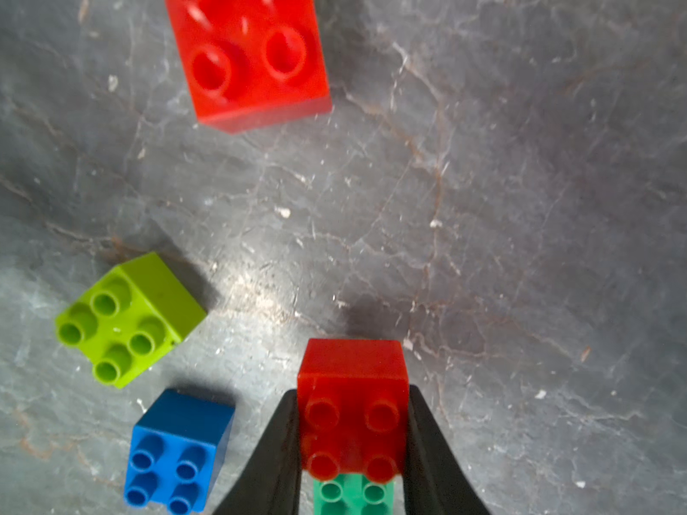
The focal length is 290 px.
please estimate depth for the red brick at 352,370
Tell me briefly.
Maybe 8.3cm.
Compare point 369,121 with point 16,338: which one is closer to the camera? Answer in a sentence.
The nearer one is point 369,121.
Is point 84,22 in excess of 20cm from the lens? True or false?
false
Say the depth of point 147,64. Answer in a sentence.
It's roughly 10.0cm from the lens.
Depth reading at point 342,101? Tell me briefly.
Maybe 10.2cm.
